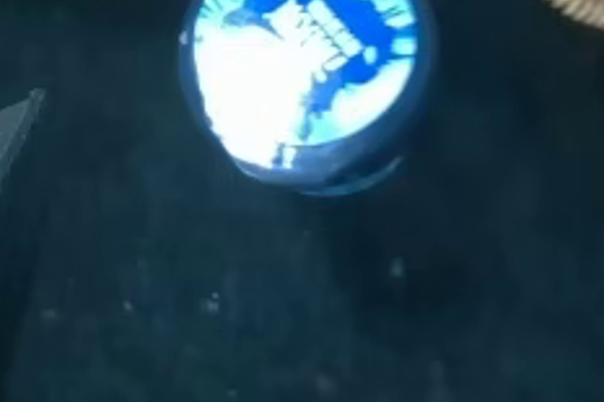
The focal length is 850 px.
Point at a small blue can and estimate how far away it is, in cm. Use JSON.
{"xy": [309, 58], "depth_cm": 14.8}
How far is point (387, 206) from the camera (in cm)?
22.6
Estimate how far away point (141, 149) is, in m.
0.23
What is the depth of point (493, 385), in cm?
22.1
